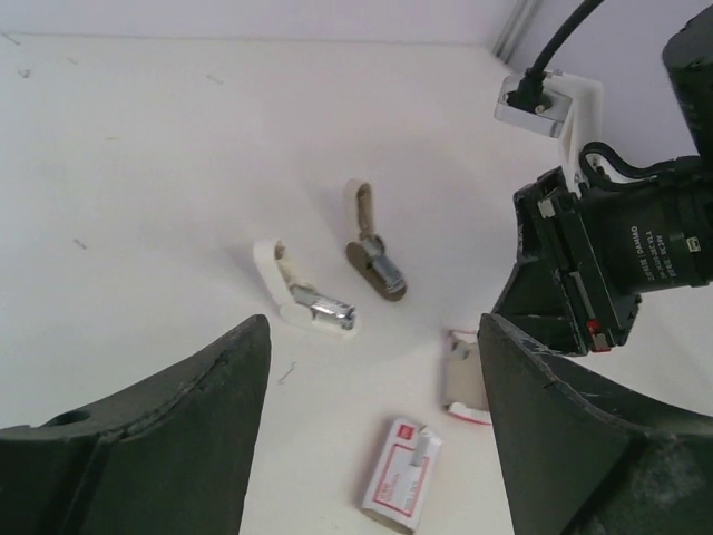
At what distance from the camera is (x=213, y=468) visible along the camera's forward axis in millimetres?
99

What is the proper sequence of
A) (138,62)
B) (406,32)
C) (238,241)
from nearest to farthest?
(238,241)
(138,62)
(406,32)

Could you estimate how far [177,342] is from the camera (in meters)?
0.349

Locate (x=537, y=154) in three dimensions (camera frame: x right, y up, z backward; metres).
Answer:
(0.258, 0.161, -0.672)

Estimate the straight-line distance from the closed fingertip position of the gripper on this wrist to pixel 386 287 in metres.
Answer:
0.274

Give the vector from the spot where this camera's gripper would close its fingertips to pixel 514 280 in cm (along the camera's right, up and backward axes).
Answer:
(8.8, 1.1, -13.3)

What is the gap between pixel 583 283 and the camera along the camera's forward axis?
9.58 inches

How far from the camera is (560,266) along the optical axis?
249 mm

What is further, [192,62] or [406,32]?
[406,32]

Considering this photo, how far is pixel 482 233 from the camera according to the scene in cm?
52.3

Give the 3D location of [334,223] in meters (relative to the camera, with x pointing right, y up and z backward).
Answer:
(-0.021, 0.043, -0.470)

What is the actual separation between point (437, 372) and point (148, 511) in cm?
33.8

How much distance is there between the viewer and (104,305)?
0.351m

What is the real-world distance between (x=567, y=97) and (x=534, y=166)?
44.2 cm

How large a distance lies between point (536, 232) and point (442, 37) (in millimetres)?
662

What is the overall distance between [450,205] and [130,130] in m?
0.335

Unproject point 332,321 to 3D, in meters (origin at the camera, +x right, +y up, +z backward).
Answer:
(-0.019, -0.043, -0.381)

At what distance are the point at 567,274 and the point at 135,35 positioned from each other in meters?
0.562

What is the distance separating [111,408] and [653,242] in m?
0.232

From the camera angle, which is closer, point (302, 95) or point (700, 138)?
point (700, 138)

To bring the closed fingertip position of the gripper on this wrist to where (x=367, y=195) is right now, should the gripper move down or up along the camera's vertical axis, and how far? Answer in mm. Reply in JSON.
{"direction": "up", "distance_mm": 80}

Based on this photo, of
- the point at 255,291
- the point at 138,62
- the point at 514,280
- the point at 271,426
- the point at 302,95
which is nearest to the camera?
the point at 514,280

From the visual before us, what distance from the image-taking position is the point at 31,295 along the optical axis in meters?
0.341

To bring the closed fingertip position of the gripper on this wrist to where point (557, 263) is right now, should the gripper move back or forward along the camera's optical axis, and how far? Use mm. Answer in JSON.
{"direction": "forward", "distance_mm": 103}

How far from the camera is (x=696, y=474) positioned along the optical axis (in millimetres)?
48

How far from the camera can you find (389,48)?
74.7cm

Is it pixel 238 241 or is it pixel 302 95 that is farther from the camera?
pixel 302 95
